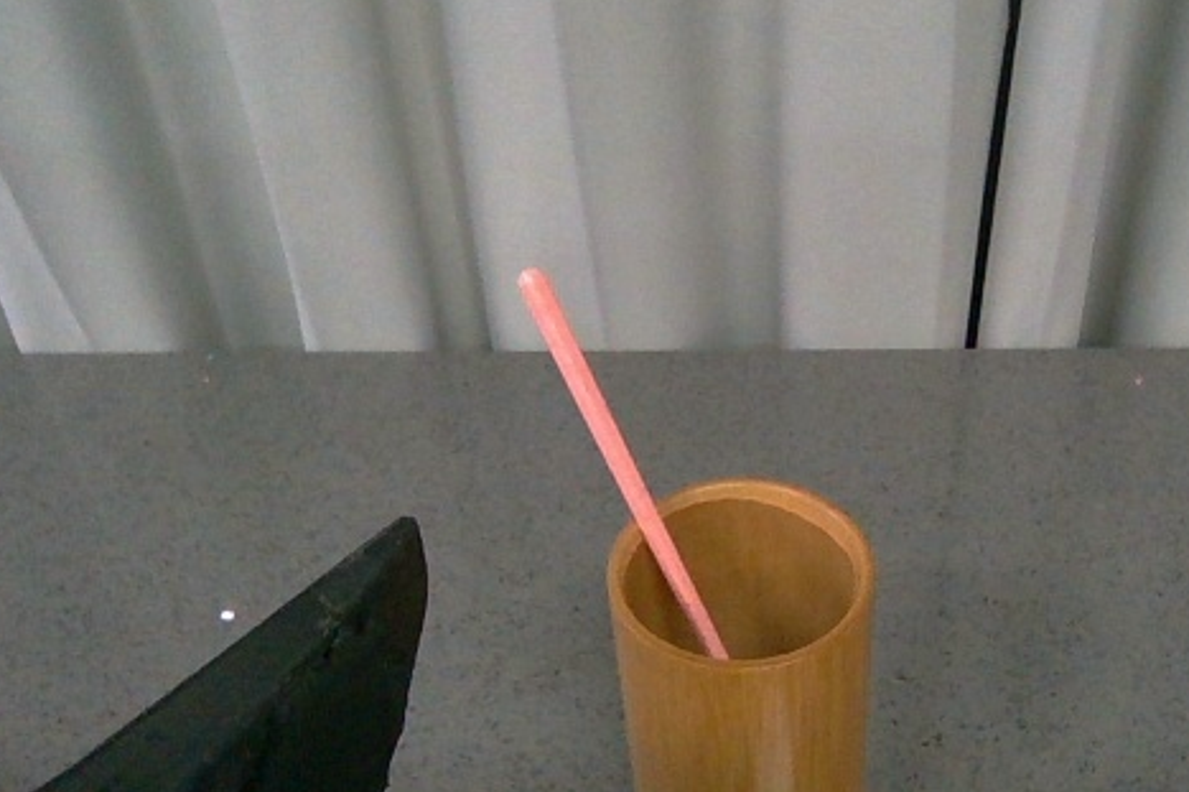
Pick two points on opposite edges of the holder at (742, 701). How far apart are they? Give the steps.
Physical size ≈ 7.5 cm
Edges: (625, 699), (869, 699)
Size in pixels = 869 - 625 = 244 px
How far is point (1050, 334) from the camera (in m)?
0.671
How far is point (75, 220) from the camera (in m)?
0.629
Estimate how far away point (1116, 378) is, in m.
0.638
